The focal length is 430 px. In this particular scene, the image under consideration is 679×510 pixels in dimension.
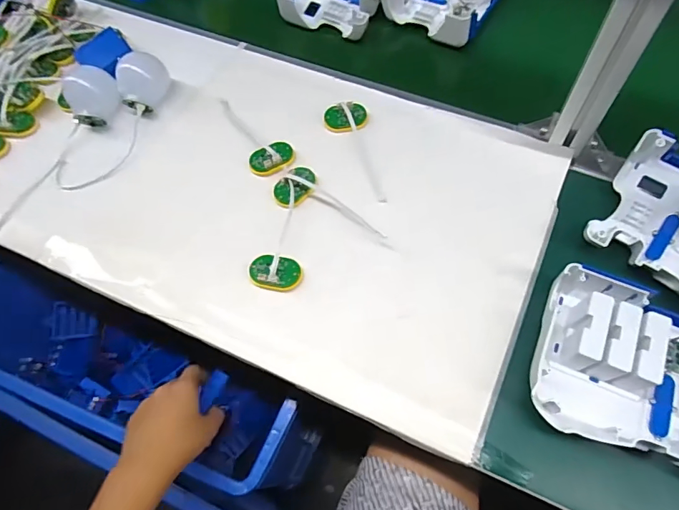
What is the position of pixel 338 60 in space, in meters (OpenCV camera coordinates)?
(0.002, -0.296, 0.657)

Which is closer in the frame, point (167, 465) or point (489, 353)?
point (489, 353)

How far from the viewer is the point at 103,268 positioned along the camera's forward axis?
503 millimetres

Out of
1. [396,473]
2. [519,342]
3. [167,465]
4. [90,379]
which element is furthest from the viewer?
[90,379]

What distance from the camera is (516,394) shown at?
0.382 metres

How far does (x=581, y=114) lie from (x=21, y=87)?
0.682 m

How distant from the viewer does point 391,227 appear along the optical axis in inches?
18.97

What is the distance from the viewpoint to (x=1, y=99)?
0.595m

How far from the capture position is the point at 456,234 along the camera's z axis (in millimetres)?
476

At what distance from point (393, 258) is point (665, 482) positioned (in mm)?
311

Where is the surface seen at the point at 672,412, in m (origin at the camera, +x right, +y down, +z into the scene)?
(0.289, 0.136, 0.347)

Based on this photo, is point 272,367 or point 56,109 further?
point 56,109

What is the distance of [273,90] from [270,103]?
23mm

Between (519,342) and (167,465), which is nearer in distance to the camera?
(519,342)

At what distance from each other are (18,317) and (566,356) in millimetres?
819

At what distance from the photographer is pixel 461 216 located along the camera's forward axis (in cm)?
48.9

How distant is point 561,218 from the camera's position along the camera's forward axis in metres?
0.455

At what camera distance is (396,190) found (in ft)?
1.646

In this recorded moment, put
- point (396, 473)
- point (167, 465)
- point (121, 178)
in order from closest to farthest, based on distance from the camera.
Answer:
point (167, 465) < point (396, 473) < point (121, 178)

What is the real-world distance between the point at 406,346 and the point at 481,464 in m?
0.121

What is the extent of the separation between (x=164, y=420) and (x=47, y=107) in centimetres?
43.7

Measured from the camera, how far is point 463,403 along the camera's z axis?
1.277ft

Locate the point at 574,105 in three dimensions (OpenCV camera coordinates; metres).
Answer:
(0.243, -0.154, 0.421)
